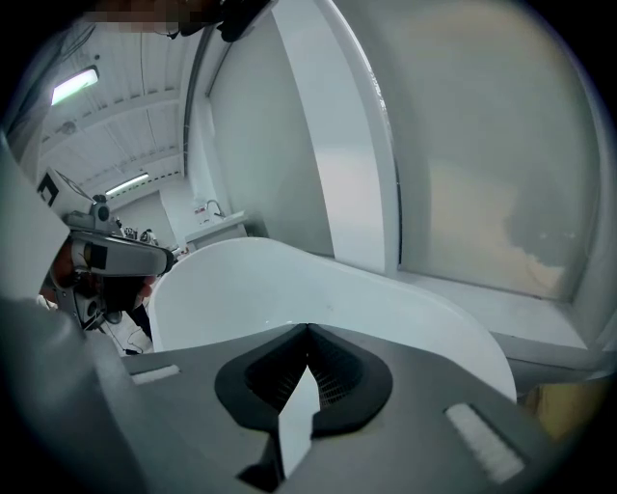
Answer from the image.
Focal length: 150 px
Where along the depth axis is pixel (268, 271), counting from the camera? In cm, please. Round it. -> 85 centimeters
Tell me if pixel (292, 207) is farther away than pixel (232, 192). True or false? -> false
Pixel (423, 164) vs pixel (293, 307), which is nearer the lens? -> pixel (423, 164)
Give me the difference in range between pixel (207, 271) and pixel (388, 315), the first being farther. In cm, please. Round it. -> 39 centimeters
